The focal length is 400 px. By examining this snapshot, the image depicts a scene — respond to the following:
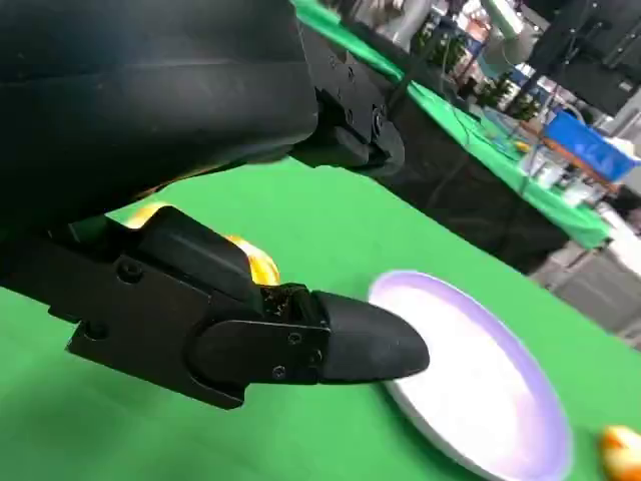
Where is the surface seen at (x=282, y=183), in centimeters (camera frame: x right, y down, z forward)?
(-4.7, -6.4, 43.6)

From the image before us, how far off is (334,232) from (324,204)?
0.167 ft

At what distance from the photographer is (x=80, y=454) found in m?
0.160

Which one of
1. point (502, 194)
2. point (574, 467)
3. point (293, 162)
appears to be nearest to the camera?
point (574, 467)

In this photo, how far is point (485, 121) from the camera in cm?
127.5

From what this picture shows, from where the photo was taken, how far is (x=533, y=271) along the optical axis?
3.650ft

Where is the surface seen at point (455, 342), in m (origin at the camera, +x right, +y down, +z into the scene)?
(0.121, 0.094, 0.367)

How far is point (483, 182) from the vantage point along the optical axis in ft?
3.251

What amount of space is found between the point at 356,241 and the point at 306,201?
69 millimetres

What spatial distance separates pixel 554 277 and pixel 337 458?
1102 millimetres

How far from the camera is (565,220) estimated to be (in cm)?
101.6

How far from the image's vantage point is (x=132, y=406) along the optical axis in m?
0.185

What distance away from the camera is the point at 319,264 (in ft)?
1.177

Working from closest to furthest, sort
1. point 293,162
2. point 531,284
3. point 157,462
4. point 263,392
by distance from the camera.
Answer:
point 157,462 → point 263,392 → point 293,162 → point 531,284

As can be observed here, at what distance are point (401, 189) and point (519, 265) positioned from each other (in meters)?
0.420

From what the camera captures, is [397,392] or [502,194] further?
[502,194]

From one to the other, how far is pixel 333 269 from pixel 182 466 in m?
0.215

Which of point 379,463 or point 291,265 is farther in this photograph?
point 291,265

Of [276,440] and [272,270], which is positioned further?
[272,270]

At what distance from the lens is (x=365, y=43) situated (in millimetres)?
953

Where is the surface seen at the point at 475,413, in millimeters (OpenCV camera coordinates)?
(116, 134, 304)

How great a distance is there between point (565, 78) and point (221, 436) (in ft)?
8.710

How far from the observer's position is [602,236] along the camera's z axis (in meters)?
1.022
